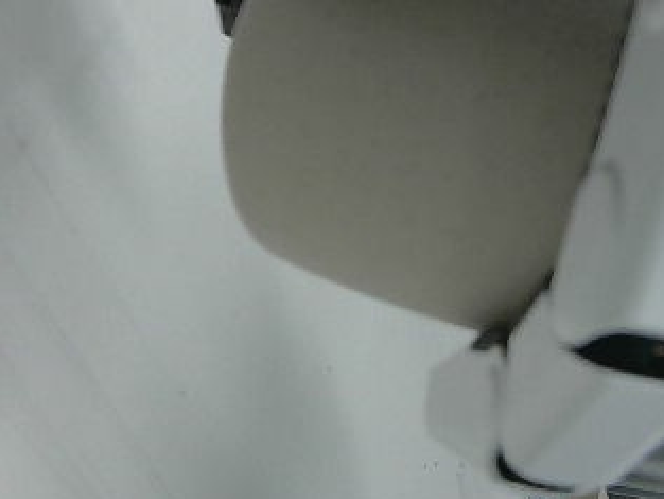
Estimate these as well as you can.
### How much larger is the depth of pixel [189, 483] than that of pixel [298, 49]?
0.245 m.

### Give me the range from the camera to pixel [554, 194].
0.107 m.

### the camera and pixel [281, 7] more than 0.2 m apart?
No.

